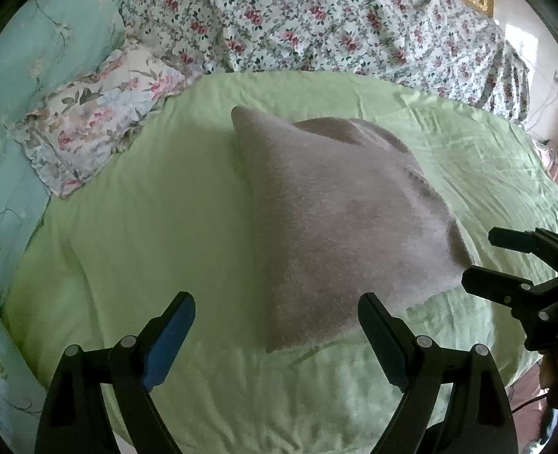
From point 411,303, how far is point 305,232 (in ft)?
0.382

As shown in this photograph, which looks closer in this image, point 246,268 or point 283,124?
point 246,268

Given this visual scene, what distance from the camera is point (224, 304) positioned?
201 mm

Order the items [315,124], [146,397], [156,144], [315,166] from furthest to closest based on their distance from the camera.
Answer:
[156,144], [315,124], [315,166], [146,397]

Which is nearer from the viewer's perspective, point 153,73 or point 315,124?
point 315,124

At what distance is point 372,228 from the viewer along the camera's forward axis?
0.617 ft

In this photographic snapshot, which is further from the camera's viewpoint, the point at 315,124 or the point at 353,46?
the point at 353,46

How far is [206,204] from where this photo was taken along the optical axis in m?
0.271

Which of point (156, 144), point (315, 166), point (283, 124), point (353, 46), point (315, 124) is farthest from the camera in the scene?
point (353, 46)

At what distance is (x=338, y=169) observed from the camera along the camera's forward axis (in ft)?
0.709

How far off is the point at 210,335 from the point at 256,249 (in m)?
0.091

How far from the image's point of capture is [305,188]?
19.6 cm

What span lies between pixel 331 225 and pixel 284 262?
0.163ft

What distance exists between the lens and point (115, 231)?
24.9 centimetres

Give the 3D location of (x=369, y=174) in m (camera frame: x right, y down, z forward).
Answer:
(0.095, -0.055, 0.219)

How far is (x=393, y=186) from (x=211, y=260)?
0.678 ft

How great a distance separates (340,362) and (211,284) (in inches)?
5.62

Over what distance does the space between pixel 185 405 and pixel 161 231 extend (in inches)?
7.70

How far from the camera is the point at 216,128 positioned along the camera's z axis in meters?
0.364

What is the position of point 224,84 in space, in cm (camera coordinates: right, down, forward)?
(-12.4, -32.7, 43.7)

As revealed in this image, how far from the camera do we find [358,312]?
0.369 feet

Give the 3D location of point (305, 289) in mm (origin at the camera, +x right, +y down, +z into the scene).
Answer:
(21, 48, 170)

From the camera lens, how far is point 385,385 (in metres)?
0.152
